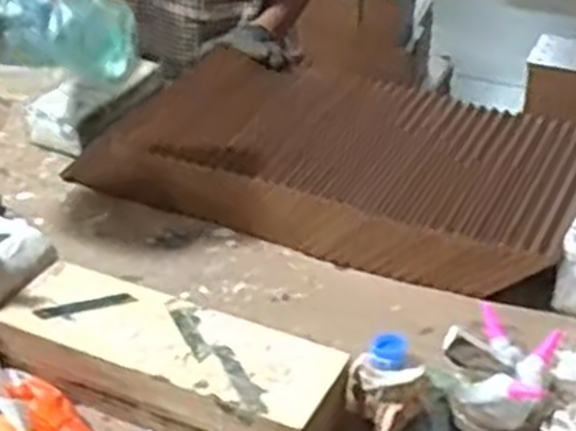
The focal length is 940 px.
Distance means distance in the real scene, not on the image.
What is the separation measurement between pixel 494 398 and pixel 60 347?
40.9 centimetres

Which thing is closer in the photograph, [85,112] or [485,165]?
[485,165]

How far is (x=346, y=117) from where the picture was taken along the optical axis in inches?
50.29

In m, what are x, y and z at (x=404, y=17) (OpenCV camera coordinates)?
(0.339, -0.578, 2.698)

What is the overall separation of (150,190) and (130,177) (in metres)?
0.03

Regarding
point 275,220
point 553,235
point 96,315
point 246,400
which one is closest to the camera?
point 246,400

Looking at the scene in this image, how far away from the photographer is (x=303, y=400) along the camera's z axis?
0.84 metres

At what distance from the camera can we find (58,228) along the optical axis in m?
1.20

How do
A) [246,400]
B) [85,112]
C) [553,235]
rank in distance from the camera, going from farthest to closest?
[85,112] → [553,235] → [246,400]

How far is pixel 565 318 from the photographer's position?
1.01m

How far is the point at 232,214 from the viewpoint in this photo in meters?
1.16

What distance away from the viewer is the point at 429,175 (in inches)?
44.49

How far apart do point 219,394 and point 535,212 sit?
0.44 metres

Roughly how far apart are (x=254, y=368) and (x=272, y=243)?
0.968 ft

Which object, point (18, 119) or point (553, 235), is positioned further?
point (18, 119)

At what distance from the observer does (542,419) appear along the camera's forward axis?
86.7 centimetres

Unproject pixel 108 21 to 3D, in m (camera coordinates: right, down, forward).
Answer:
(-0.195, -0.211, 1.024)

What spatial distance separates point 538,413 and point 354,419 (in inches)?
6.80

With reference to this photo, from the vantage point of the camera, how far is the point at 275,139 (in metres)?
1.17

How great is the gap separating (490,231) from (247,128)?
341mm

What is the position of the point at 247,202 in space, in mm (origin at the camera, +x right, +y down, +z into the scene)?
(-49, -16, 1147)

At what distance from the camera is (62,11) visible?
1004 millimetres

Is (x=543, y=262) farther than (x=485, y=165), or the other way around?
(x=485, y=165)
